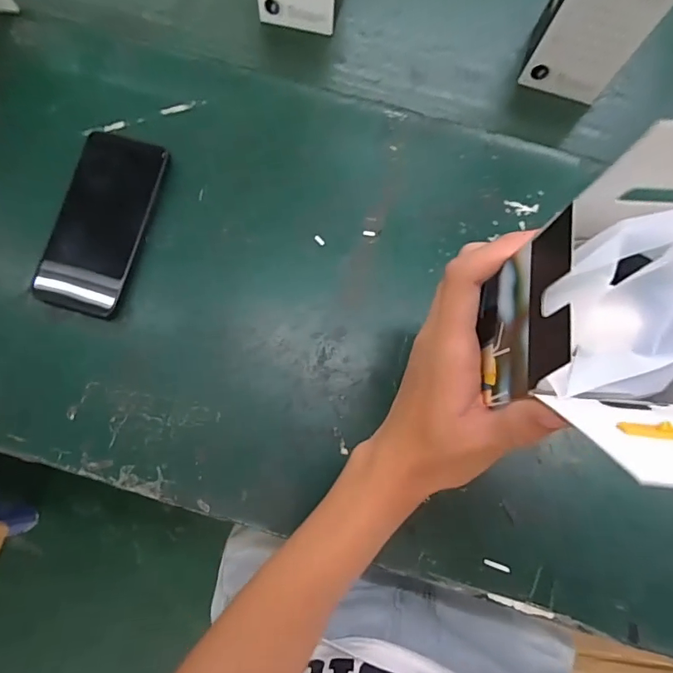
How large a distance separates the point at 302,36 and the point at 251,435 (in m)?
0.414

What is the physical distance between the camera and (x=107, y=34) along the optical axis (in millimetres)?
468

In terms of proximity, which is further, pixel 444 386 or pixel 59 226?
pixel 59 226

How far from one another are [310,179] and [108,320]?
0.730ft

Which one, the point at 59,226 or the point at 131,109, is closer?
the point at 59,226

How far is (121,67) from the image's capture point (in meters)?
0.456

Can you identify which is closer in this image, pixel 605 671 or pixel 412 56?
pixel 412 56

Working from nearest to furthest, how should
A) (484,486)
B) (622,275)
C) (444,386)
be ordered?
(622,275), (444,386), (484,486)

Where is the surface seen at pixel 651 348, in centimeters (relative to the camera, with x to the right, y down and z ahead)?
(12.8, 0.6, 19.9)

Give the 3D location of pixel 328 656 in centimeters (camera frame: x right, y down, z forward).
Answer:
(-0.8, 29.0, 39.8)

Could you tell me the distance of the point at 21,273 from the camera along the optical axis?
39.3cm

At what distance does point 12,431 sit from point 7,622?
84.9 centimetres

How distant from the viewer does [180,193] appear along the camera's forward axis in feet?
1.387

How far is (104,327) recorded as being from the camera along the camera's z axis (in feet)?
1.282

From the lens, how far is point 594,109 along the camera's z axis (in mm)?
497

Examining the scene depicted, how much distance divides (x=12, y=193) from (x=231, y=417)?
0.293 meters

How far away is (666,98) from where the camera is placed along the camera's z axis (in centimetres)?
51.6

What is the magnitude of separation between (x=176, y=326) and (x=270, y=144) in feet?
0.624

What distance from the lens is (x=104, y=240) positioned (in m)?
0.406

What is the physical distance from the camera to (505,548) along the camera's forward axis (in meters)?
0.380

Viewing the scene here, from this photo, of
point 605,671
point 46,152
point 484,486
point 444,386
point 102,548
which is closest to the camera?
point 444,386

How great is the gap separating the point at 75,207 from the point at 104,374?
155 mm

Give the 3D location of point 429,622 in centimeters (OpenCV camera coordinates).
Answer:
(8.8, 27.7, 43.4)
